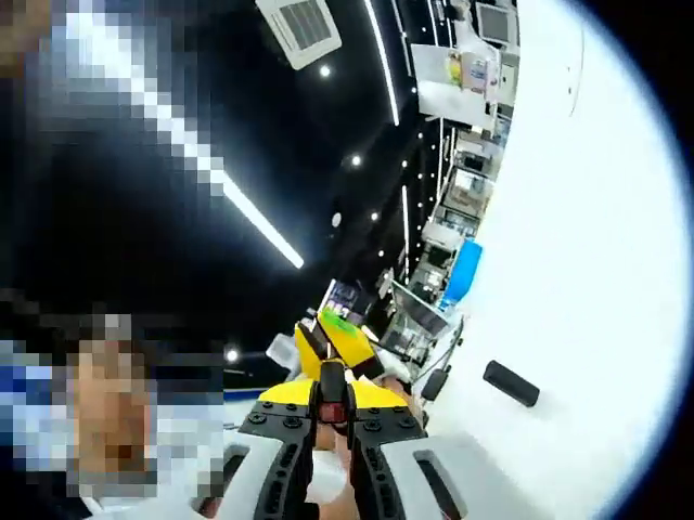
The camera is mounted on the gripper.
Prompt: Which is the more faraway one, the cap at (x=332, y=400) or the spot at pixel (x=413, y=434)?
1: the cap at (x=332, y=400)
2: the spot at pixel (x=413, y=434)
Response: 1

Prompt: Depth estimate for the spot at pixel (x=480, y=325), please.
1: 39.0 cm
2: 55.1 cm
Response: 1

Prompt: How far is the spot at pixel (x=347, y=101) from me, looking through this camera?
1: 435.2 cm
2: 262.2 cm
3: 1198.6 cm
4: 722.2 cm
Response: 2

